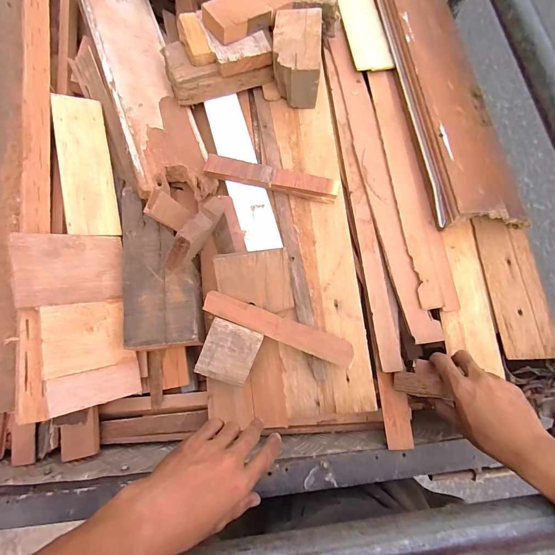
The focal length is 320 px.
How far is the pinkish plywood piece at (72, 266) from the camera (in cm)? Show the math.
Opposite edges: (10, 270), (121, 270)
Actual size ≈ 16.2 cm
Size in the image = 121 - 10 = 111 px
Distance from the camera = focal length × actual size / size in the image = 320 × 16.2 / 111 = 46.7 cm
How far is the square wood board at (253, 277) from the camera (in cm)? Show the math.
Opposite edges: (216, 280), (291, 281)
Actual size ≈ 11.3 cm
Size in the image = √((291 - 216)² + (281 - 280)²) = 75 px
Distance from the camera = focal length × actual size / size in the image = 320 × 11.3 / 75 = 48.2 cm
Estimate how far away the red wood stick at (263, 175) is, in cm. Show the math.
Opposite edges: (205, 164), (338, 193)
Actual size ≈ 23.0 cm
Size in the image = √((338 - 205)² + (193 - 164)²) = 136 px
Distance from the camera = focal length × actual size / size in the image = 320 × 23.0 / 136 = 54.1 cm
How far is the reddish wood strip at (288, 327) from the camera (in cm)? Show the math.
Opposite edges: (205, 298), (353, 357)
Actual size ≈ 22.8 cm
Size in the image = √((353 - 205)² + (357 - 298)²) = 159 px
Distance from the camera = focal length × actual size / size in the image = 320 × 22.8 / 159 = 45.9 cm
